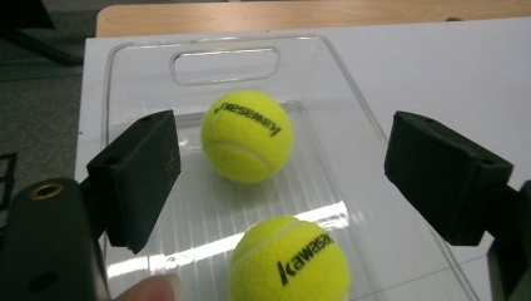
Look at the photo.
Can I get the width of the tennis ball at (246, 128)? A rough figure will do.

About 6cm.

